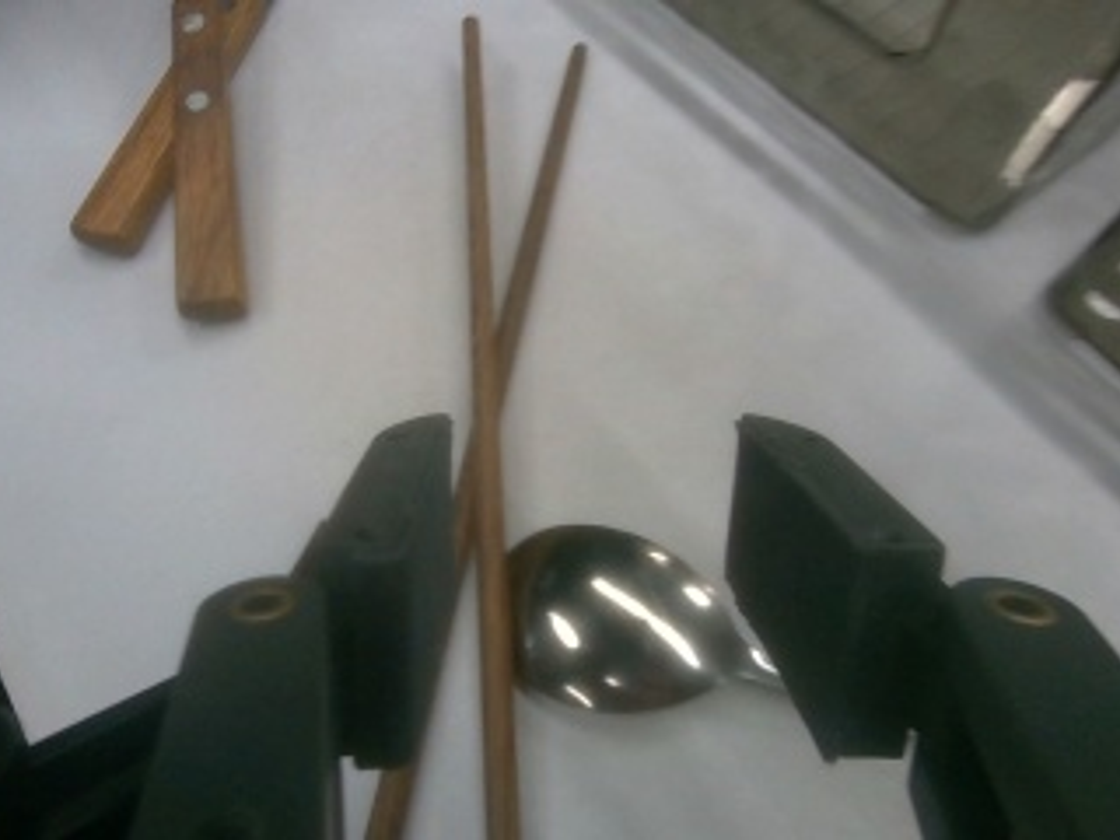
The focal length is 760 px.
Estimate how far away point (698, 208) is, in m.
0.20
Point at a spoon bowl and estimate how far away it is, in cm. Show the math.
Position in the image: (621, 621)
Edges: (639, 536), (647, 708)
Apparent size = √((647 - 639)² + (708 - 536)²) = 172 px
True size ≈ 3.5 cm
Distance from the camera = focal length × true size / apparent size = 760 × 3.5 / 172 = 15.5 cm
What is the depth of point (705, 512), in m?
0.17
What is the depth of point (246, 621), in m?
0.07
